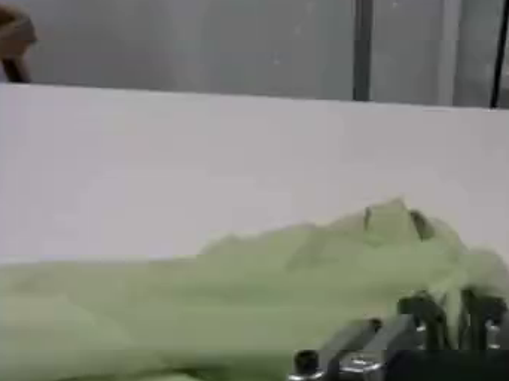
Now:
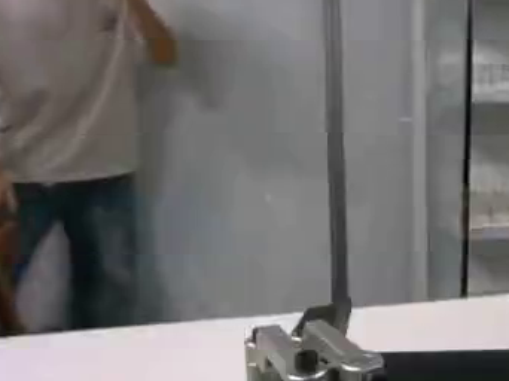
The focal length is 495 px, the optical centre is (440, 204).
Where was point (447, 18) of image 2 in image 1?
out of view
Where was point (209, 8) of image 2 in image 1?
out of view
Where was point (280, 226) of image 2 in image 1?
[301, 65]
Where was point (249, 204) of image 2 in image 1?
[270, 38]
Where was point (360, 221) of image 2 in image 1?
[384, 68]
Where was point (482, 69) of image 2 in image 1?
out of view
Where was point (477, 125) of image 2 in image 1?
out of view
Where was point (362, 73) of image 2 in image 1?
out of view
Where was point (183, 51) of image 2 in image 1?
out of view
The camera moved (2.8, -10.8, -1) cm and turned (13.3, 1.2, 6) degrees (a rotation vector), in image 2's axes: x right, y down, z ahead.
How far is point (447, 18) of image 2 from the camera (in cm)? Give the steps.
Same point in image 1: out of view, so can't triangulate
Estimated depth ≈ 134.1 cm
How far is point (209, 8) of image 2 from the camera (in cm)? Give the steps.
Same point in image 1: out of view, so can't triangulate
Estimated depth ≈ 168.2 cm
